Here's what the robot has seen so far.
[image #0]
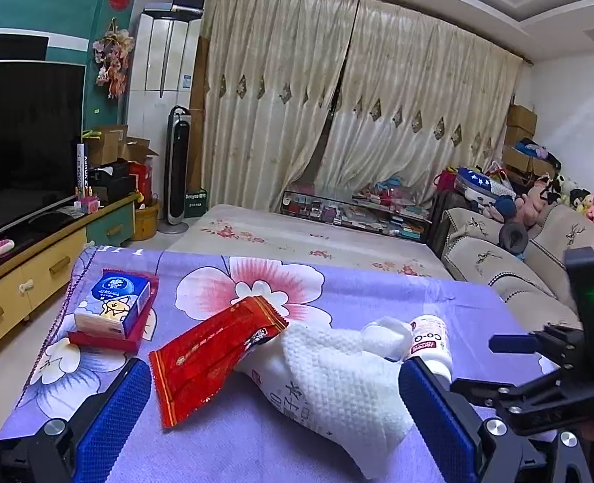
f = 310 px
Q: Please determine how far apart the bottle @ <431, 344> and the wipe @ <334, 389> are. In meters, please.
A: 0.12 m
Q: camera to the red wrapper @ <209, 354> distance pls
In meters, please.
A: 0.20 m
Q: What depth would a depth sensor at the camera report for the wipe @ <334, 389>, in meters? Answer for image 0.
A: 0.17 m
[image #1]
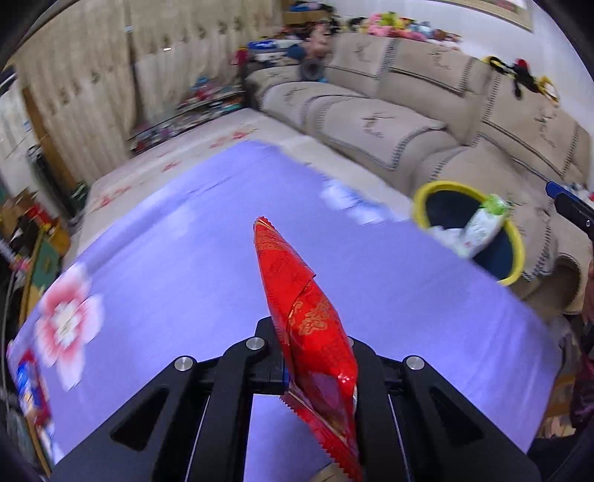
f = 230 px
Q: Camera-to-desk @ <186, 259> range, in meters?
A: 0.23 m
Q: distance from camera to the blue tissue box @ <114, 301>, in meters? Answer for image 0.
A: 0.23 m
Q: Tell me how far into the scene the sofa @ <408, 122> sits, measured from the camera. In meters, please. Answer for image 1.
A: 0.92 m
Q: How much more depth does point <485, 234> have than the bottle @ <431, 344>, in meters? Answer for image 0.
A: 1.60 m
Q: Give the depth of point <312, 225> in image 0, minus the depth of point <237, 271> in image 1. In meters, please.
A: 2.10 m
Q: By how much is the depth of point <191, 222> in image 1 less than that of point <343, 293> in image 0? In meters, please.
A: 0.10 m
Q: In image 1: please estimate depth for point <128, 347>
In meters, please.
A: 0.17 m
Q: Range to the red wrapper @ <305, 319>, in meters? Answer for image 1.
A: 0.07 m
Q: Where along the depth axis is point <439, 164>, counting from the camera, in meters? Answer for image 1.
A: 0.76 m
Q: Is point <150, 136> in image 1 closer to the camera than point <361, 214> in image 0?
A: yes
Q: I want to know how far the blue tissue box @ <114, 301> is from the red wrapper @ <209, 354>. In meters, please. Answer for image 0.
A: 0.11 m
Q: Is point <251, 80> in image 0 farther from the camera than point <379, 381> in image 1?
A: yes
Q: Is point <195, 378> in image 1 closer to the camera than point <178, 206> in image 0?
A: yes
